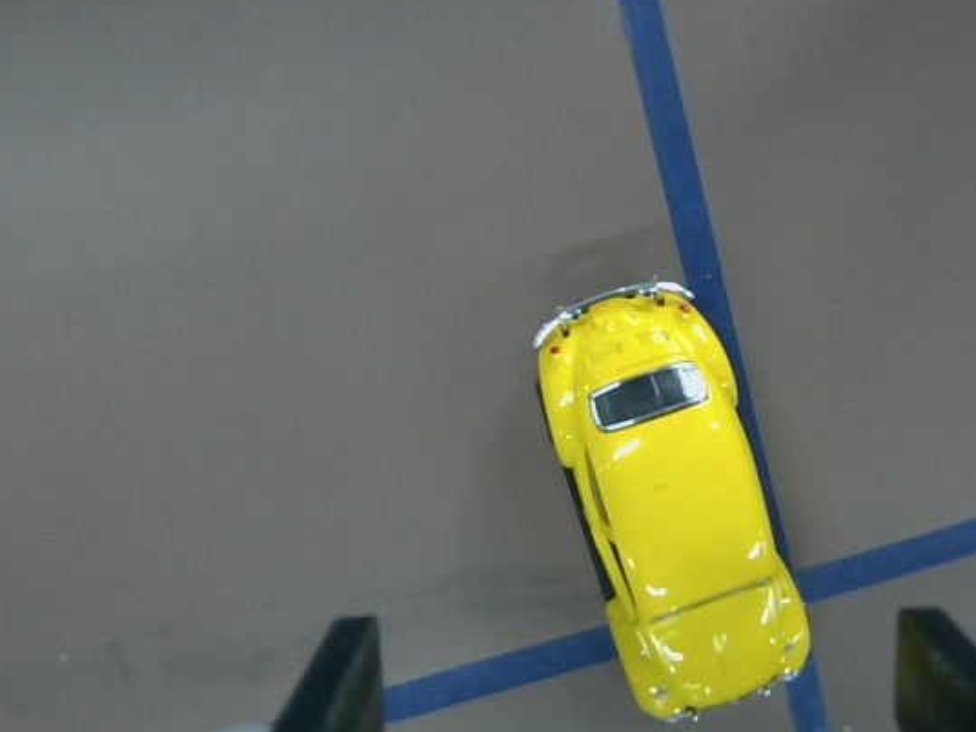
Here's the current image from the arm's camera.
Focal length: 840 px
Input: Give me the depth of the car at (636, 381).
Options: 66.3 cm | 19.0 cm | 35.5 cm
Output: 19.0 cm
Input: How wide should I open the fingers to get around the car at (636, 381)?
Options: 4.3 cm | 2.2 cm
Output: 4.3 cm
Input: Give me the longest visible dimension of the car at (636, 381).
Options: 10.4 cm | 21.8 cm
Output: 10.4 cm
